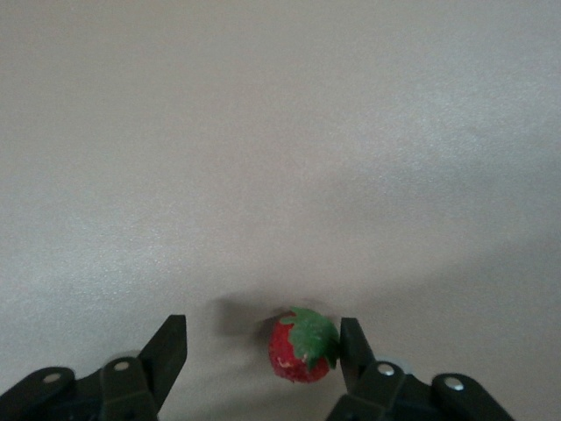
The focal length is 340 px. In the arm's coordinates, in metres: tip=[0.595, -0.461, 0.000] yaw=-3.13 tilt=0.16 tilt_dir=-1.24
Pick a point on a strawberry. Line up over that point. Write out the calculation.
Strawberry: at (304, 338)
Spot straight below the gripper: (263, 339)
Offset right in the picture ≈ 0.020 m
Offset up in the picture ≈ 0.008 m
Picture right, in the arm's axes = (cos(yaw), sin(yaw)) = (cos(-3.13), sin(-3.13)) = (-1.000, -0.012)
Picture up, in the arm's axes = (-sin(yaw), cos(yaw)) = (0.012, -1.000)
Move = offset right × picture right + offset up × picture up = 0.020 × (-1.000, -0.012) + 0.008 × (0.012, -1.000) = (-0.020, -0.008) m
Target = tip + move = (0.595, -0.461) + (-0.020, -0.008) = (0.575, -0.469) m
Distance to move = √((-0.020)² + (-0.008)²) = 0.022 m
Lined up to begin with (within 0.02 m)? 0.022 ≥ 0.02, so no
